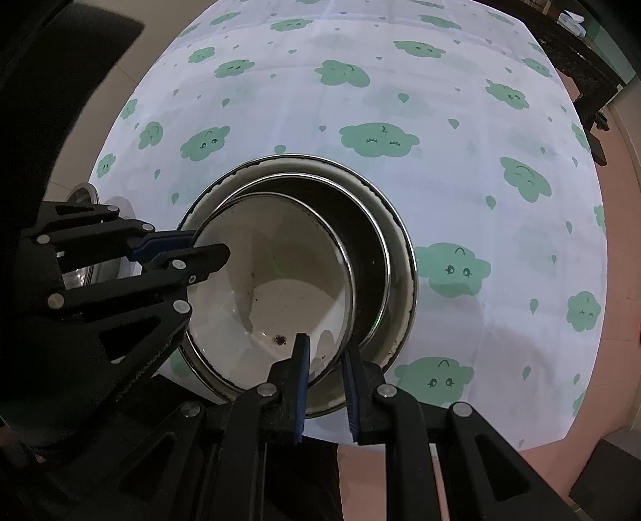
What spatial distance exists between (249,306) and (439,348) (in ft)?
0.485

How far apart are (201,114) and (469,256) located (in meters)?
0.335

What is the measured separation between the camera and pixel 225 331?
15.3cm

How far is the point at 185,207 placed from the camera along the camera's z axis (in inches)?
9.10

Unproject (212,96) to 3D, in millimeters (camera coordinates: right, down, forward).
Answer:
(-141, -218, 253)

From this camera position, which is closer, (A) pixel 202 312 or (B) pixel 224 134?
(A) pixel 202 312

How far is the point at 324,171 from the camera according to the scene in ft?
0.461

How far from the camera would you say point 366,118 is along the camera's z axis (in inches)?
8.41

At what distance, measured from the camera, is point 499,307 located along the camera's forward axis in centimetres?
16.8

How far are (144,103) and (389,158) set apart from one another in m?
0.414

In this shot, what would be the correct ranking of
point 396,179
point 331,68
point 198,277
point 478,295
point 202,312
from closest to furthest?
point 198,277
point 202,312
point 478,295
point 396,179
point 331,68

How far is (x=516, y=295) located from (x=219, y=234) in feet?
0.774

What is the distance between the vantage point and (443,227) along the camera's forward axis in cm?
18.7

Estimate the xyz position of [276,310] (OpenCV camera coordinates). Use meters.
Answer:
(-0.029, 0.033, 0.161)

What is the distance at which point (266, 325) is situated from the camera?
0.530 feet

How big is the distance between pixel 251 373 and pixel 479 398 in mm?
188

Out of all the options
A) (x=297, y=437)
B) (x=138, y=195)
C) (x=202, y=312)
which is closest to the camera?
(x=297, y=437)

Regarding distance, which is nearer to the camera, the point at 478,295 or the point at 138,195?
the point at 478,295

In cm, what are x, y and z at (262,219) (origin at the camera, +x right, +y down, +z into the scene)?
(-3.3, -2.4, 13.9)

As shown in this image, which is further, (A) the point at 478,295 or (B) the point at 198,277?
(A) the point at 478,295

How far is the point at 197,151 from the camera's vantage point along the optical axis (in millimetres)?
241

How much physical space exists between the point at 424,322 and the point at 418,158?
0.143m

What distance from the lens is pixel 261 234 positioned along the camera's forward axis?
5.74 inches
